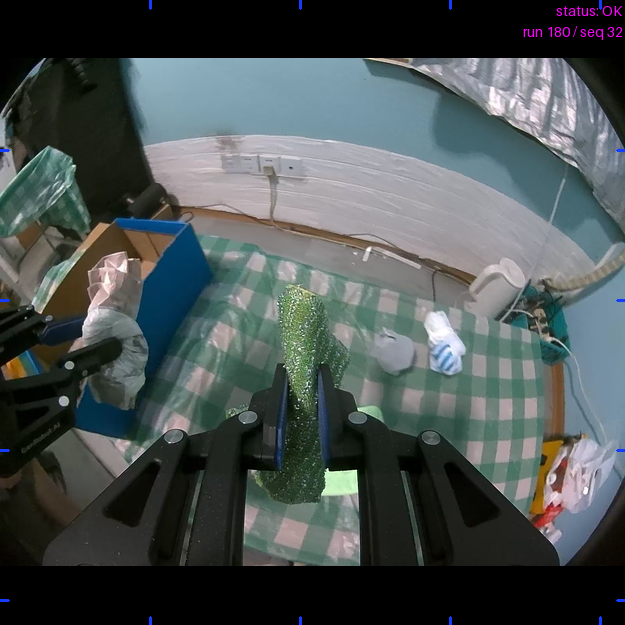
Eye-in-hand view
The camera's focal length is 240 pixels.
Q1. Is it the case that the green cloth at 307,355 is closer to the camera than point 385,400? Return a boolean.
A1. True

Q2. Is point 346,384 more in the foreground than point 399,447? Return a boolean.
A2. False

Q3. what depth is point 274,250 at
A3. Point 274,250 sits about 93.5 cm away.

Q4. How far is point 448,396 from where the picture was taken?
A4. 28.6 cm or so.

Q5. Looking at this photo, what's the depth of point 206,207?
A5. Its depth is about 104.5 cm.

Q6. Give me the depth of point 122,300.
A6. 14.3 cm or so.

